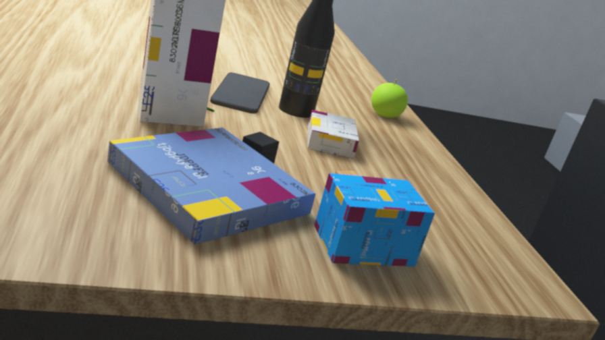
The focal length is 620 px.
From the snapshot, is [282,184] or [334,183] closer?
[334,183]

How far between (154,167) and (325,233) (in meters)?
0.197

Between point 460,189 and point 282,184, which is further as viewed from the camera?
point 460,189

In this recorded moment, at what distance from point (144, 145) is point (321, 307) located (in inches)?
11.31

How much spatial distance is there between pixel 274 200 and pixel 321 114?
301mm

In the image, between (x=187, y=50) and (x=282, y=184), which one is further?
(x=187, y=50)

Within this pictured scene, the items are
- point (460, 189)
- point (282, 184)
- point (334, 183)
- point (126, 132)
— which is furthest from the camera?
point (460, 189)

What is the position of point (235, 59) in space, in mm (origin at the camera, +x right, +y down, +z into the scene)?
(-130, -214, 1191)

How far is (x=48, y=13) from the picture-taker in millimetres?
1179

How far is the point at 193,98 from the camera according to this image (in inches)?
32.99

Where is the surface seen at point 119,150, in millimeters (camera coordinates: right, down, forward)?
(-203, -22, 685)

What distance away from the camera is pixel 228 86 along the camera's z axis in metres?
1.014

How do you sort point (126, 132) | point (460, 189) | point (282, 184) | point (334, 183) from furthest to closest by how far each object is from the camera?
point (460, 189)
point (126, 132)
point (282, 184)
point (334, 183)

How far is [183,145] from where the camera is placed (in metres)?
0.730

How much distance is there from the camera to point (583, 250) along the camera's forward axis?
6.484 ft

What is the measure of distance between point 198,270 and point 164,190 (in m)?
0.104

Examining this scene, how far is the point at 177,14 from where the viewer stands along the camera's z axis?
77.8 centimetres

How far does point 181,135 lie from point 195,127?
0.337ft

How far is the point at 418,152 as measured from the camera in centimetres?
96.9

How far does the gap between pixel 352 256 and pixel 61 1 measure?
0.954 meters

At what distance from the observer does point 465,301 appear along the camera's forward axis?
0.622m

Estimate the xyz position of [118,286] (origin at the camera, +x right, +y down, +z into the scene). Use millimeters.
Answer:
(-156, 98, 522)

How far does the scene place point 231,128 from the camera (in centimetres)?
88.1
